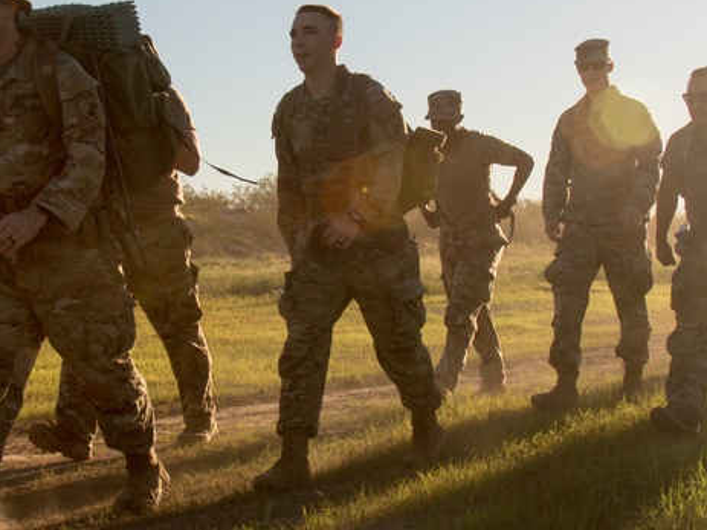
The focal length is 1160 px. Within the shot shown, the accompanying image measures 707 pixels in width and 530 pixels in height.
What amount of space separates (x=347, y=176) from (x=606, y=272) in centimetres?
366

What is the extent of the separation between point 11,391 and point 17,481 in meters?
1.62

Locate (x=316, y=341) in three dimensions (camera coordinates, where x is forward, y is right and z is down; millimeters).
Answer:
(6545, -207, 425)

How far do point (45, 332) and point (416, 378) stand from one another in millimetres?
2178

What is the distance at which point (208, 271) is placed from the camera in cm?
3372

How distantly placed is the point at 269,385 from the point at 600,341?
7563 millimetres

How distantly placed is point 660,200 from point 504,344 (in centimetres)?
878

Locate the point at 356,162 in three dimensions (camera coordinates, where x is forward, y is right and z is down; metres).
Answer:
(6.43, 0.02, -0.57)

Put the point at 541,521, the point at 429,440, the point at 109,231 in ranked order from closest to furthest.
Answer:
the point at 541,521
the point at 109,231
the point at 429,440

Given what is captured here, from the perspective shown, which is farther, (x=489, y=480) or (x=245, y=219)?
(x=245, y=219)

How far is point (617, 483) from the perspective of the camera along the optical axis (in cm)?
557

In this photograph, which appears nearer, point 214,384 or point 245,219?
point 214,384

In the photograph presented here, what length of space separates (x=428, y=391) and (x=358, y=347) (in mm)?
8778

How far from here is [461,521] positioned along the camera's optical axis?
191 inches

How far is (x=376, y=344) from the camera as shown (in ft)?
22.9

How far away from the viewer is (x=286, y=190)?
22.4ft

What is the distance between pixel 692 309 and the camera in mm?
7571

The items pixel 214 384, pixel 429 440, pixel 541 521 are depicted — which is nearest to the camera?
pixel 541 521

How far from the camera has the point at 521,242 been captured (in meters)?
69.6

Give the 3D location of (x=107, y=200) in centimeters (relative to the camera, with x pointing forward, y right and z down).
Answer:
(594, -127, -33)

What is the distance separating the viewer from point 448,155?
10115 mm

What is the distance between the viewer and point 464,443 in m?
7.42

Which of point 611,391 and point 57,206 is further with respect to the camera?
point 611,391
